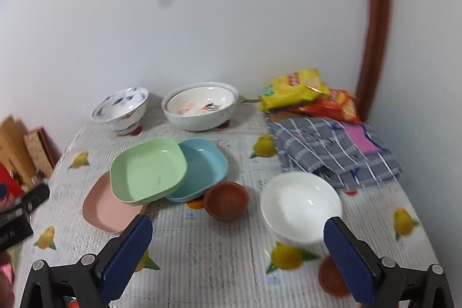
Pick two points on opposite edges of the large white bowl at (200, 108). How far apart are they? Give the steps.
Actual span ≈ 18.7 cm
Edges: (165, 117), (239, 96)
Apparent span = √((239 - 165)² + (117 - 96)²) = 77 px
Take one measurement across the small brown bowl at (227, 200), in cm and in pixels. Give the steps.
Actual span ≈ 7.3 cm
Edges: (204, 201), (249, 201)
Apparent span = 249 - 204 = 45 px
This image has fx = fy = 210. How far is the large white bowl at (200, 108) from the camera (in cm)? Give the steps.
Depth = focal length × actual span / apparent span = 210 × 18.7 / 77 = 51.0 cm
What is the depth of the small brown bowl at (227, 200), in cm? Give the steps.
Depth = focal length × actual span / apparent span = 210 × 7.3 / 45 = 34.1 cm
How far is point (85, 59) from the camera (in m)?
0.459
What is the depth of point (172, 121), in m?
0.465
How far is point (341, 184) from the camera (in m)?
0.349
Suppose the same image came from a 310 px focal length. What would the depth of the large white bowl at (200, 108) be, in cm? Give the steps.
Depth = focal length × actual span / apparent span = 310 × 18.7 / 77 = 75.3 cm
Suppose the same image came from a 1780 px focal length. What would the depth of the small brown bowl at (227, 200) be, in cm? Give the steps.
Depth = focal length × actual span / apparent span = 1780 × 7.3 / 45 = 288.8 cm
